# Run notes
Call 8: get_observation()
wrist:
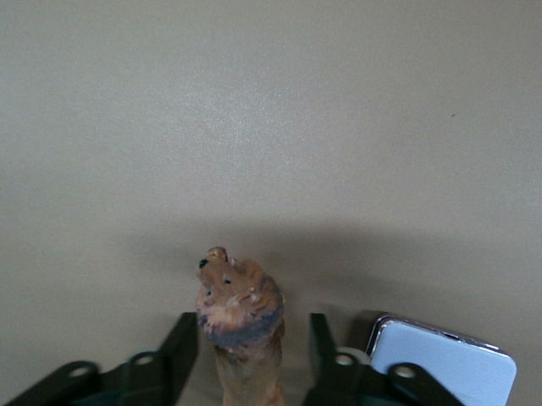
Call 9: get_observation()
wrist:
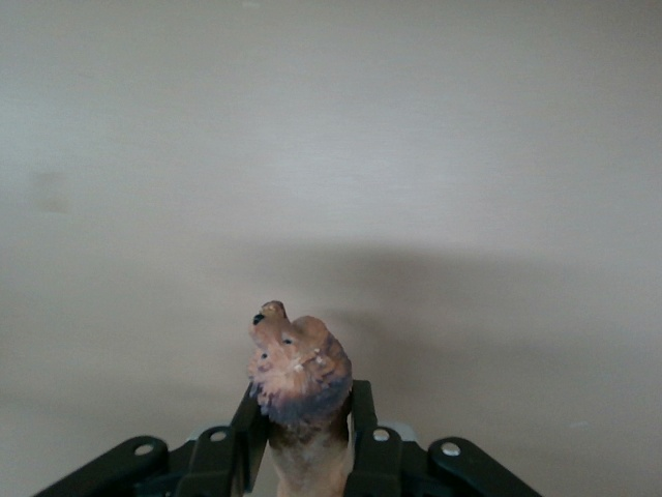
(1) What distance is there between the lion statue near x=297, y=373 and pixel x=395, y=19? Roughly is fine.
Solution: 229 mm
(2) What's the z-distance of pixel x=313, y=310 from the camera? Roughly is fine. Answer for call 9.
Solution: 277 mm
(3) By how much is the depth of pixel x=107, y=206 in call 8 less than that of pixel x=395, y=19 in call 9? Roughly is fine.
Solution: 63 mm
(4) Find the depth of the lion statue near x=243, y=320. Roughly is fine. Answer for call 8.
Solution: 117 mm
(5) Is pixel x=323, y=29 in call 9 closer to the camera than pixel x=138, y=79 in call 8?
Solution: no
